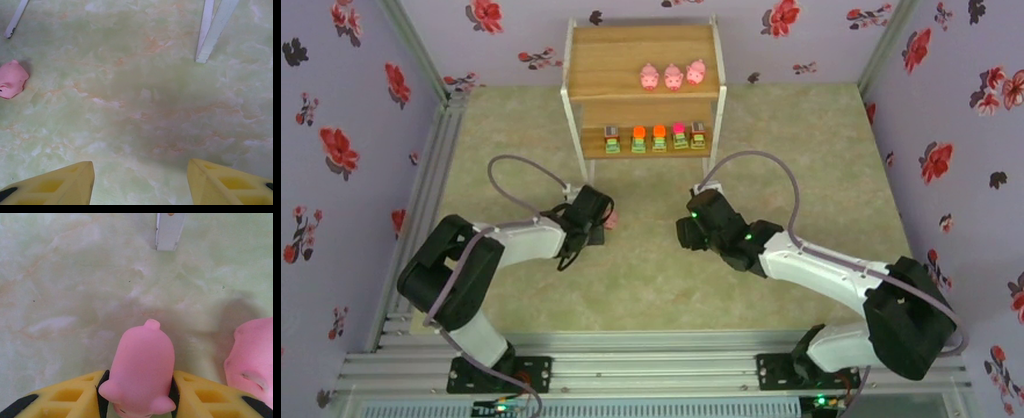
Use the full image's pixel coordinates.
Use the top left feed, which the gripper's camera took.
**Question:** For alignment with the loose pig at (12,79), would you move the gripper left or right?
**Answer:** Left.

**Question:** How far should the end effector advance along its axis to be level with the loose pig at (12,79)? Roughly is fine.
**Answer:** 13 centimeters.

